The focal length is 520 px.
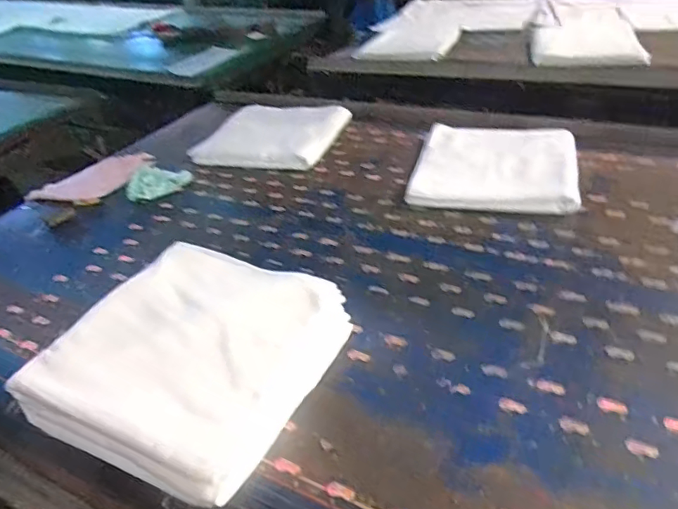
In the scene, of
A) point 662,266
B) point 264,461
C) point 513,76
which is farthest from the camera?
point 513,76

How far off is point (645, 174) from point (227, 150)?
1.07 metres

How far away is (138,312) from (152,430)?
228mm

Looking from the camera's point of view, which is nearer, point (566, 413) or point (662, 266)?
point (566, 413)

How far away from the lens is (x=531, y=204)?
3.551ft

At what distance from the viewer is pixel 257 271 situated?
89.7 cm

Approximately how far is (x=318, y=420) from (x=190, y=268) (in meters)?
0.36

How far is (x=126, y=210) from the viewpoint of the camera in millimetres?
1329

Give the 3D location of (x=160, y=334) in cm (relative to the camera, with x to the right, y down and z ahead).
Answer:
(-27.0, 12.0, 77.6)

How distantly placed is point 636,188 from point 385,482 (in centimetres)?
87.8

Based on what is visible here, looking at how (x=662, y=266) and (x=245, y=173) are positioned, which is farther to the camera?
(x=245, y=173)

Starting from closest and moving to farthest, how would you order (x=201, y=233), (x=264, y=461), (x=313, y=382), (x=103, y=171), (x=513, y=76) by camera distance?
(x=264, y=461)
(x=313, y=382)
(x=201, y=233)
(x=103, y=171)
(x=513, y=76)

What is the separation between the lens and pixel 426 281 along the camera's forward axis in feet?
3.07

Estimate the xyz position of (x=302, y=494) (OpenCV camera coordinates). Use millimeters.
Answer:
(-45, 291, 624)

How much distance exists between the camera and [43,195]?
1442mm

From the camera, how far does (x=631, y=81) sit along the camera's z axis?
1.90 meters

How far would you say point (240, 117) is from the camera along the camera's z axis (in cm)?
163.1

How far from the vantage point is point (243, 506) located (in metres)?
0.62

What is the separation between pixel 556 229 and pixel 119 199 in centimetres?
106.2

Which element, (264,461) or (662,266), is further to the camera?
(662,266)

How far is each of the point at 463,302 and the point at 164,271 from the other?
51.8 centimetres

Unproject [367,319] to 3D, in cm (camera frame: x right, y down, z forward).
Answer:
(4.7, 10.8, 85.6)

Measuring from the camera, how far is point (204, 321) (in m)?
0.81
